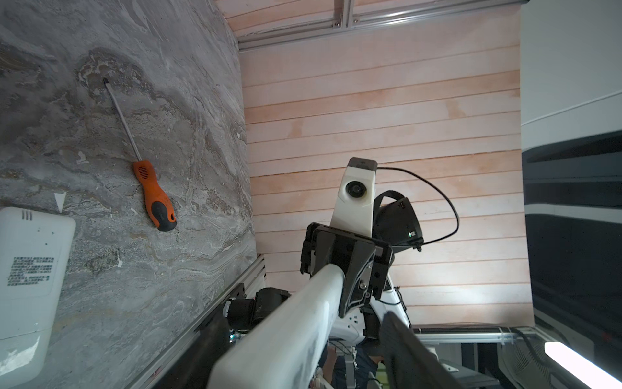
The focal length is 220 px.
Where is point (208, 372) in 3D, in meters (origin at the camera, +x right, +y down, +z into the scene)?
(-0.032, 0.054, 0.073)

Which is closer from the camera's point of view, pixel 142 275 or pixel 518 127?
pixel 142 275

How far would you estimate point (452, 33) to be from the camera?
0.718 m

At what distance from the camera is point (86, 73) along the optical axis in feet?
0.829

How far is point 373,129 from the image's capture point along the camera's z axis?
773mm

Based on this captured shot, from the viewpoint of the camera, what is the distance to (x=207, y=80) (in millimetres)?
519

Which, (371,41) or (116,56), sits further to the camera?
(371,41)

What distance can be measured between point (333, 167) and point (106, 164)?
638 millimetres

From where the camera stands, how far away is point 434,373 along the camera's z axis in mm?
62

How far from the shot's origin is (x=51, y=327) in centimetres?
19.3

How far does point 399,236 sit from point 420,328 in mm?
677

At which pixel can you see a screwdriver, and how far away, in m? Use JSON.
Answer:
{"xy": [155, 195], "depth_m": 0.312}

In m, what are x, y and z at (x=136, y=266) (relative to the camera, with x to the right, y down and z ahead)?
(-0.229, 0.083, 0.296)

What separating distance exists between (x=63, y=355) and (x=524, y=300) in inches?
44.87

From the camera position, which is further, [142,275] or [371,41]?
[371,41]

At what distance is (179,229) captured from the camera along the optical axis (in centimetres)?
38.8

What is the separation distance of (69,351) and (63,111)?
23.0 cm

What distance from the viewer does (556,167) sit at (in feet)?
6.575
